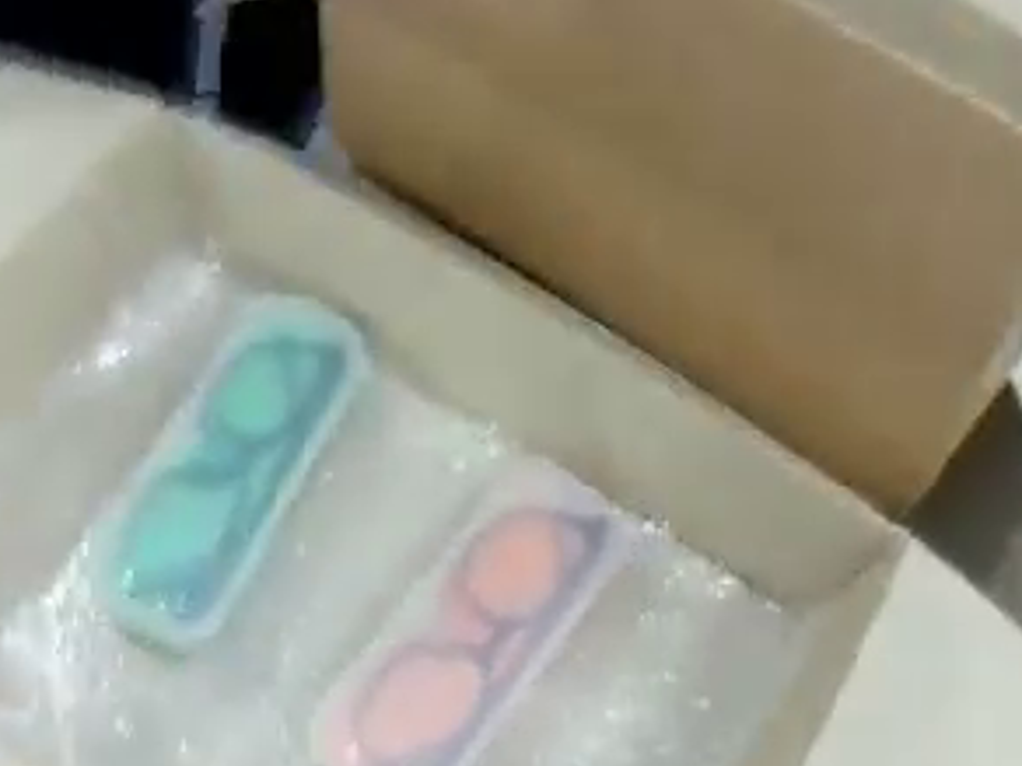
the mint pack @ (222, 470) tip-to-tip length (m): 0.161
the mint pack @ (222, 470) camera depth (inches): 20.1
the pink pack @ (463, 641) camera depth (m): 0.536
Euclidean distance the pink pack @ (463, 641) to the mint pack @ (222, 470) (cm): 12.5
